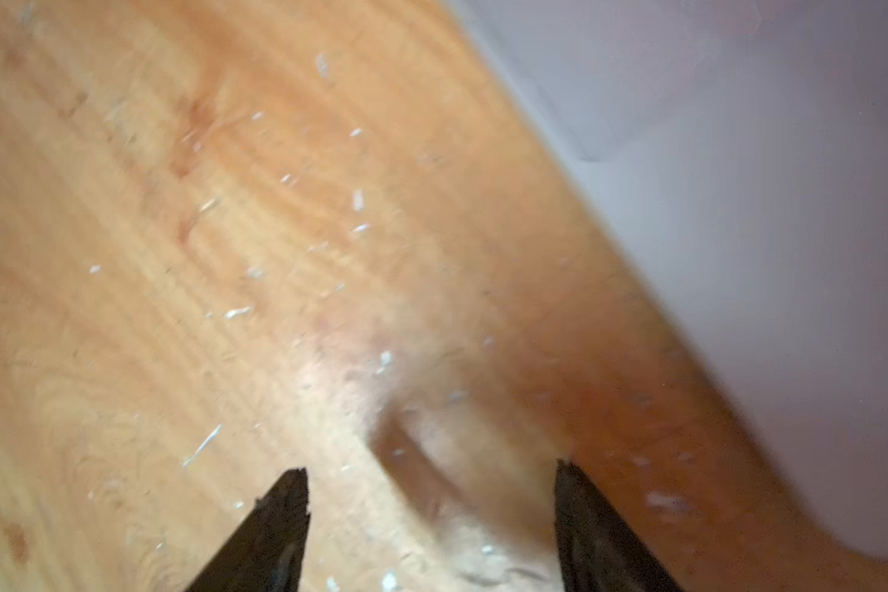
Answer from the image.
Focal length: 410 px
Input: Is the fingertip distance to the silver laptop shorter than 0.2 meters?
Output: yes
